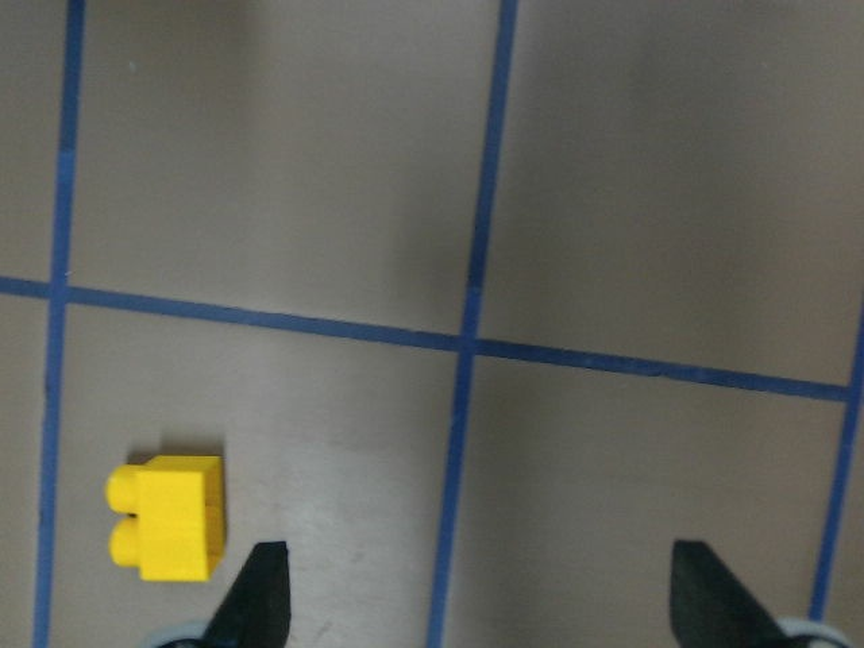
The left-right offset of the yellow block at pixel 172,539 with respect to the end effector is 6.1 in left.
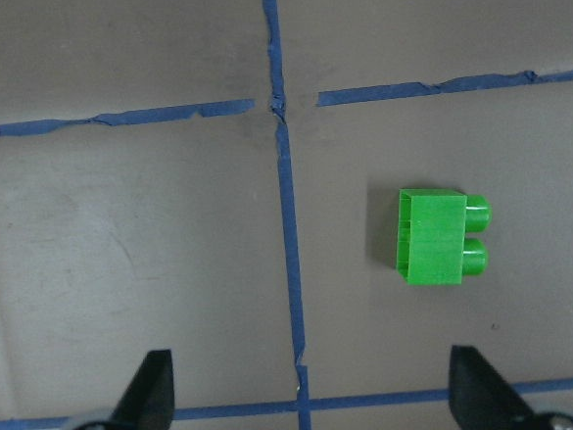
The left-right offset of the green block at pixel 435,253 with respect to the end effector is 3.8 in right.
